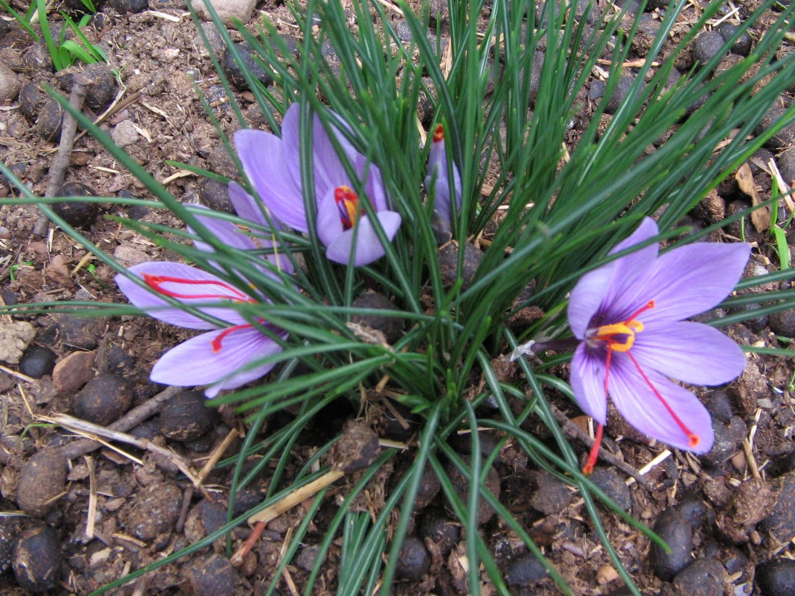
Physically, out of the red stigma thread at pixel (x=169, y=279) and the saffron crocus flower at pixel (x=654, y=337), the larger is the saffron crocus flower.
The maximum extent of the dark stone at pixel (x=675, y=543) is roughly 0.02 metres.
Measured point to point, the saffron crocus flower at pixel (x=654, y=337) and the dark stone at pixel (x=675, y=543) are 0.07 metres apart.
